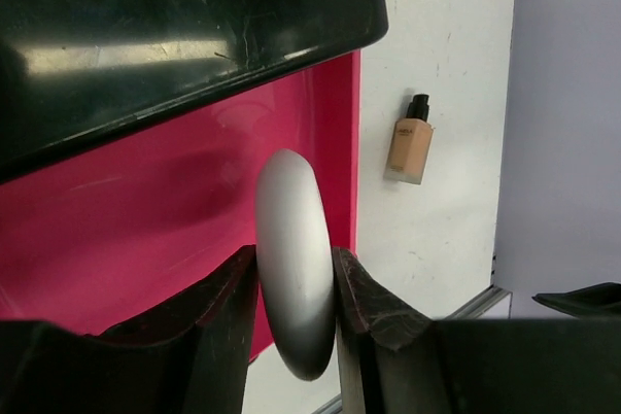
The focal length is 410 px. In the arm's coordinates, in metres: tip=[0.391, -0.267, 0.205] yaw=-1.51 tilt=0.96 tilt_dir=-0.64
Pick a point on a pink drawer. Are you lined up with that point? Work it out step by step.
Pink drawer: at (143, 217)
Spot straight below the gripper: (211, 225)
Gap right in the image ≈ -0.032 m
Gap up in the image ≈ 0.008 m
Image right, in the arm's axes = (cos(yaw), sin(yaw)) = (cos(-1.51), sin(-1.51)) = (0.061, -0.998)
Image up, in the arm's axes = (-sin(yaw), cos(yaw)) = (0.998, 0.061)
Move = gap right · image right + gap up · image up = -0.032 · (0.061, -0.998) + 0.008 · (0.998, 0.061) = (0.006, 0.032) m
New position = tip + move = (0.391, -0.267) + (0.006, 0.032) = (0.397, -0.235) m
Distance to move = √(0.006² + 0.032²) = 0.033 m
Lined up (within 0.02 m)? 0.033 ≥ 0.02, so no
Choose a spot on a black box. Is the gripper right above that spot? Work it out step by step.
Black box: at (174, 31)
Spot straight below the gripper: (211, 225)
Gap right in the image ≈ -0.043 m
Gap up in the image ≈ 0.071 m
Image right, in the arm's axes = (cos(yaw), sin(yaw)) = (cos(-1.51), sin(-1.51)) = (0.061, -0.998)
Image up, in the arm's axes = (-sin(yaw), cos(yaw)) = (0.998, 0.061)
Move = gap right · image right + gap up · image up = -0.043 · (0.061, -0.998) + 0.071 · (0.998, 0.061) = (0.068, 0.047) m
New position = tip + move = (0.391, -0.267) + (0.068, 0.047) = (0.459, -0.220) m
Distance to move = √(0.068² + 0.047²) = 0.083 m
Lined up (within 0.02 m)? 0.083 ≥ 0.02, so no
